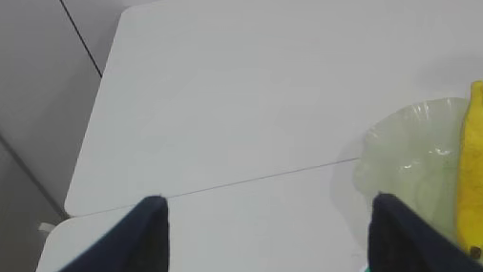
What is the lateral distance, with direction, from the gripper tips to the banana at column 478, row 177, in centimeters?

right by 22.2 cm

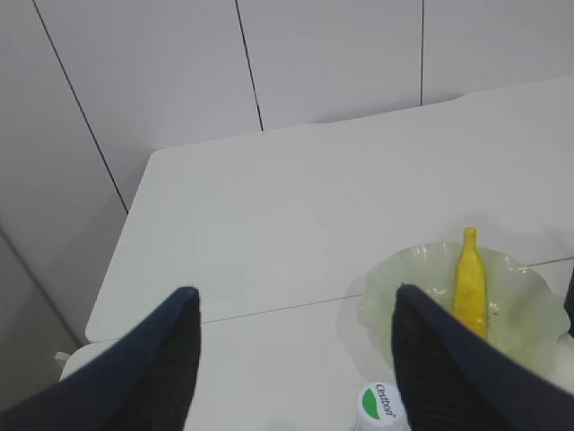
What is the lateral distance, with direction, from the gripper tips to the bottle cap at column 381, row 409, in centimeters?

right by 5.7 cm

